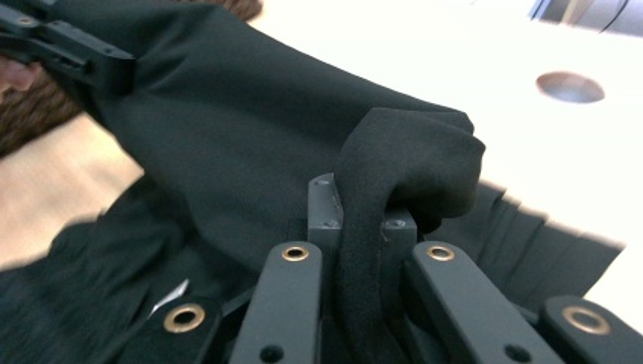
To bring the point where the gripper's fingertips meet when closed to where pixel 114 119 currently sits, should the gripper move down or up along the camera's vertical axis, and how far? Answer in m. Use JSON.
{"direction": "up", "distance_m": 0.042}

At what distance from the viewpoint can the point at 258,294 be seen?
0.188ft

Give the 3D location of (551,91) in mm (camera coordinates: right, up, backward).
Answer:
(188, 73, -267)

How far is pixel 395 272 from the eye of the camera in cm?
8.2

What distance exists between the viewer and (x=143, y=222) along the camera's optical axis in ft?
0.821

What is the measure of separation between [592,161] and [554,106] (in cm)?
5.8

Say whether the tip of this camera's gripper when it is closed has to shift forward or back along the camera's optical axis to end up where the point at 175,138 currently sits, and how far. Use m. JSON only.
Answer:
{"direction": "forward", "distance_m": 0.063}

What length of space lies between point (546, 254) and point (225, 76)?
20.1 cm

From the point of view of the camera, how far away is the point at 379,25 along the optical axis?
37.3cm

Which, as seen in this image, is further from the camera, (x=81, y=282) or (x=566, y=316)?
(x=81, y=282)

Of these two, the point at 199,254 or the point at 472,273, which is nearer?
the point at 472,273

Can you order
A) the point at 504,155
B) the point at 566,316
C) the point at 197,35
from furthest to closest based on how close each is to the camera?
1. the point at 504,155
2. the point at 197,35
3. the point at 566,316

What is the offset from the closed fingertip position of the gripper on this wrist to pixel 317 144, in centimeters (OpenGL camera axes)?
(-1.0, 2.6, -5.9)

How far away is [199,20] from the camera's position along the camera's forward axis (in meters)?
0.173

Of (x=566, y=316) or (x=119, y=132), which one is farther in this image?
(x=119, y=132)

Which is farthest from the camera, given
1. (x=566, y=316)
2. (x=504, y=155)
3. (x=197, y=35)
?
(x=504, y=155)

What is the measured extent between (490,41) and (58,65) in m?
0.346

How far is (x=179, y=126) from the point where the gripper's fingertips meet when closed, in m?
0.113

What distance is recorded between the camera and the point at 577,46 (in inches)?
11.69

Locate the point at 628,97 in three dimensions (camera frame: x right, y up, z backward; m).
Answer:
(0.234, 0.064, -0.250)

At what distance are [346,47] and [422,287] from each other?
333mm

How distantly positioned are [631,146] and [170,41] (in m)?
0.298

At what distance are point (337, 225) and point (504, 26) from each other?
0.355 m

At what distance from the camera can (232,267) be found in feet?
0.702

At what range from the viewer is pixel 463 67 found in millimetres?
303

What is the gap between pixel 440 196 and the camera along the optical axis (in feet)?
0.297

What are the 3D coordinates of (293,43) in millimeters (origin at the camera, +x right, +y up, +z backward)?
(-31, 159, -377)
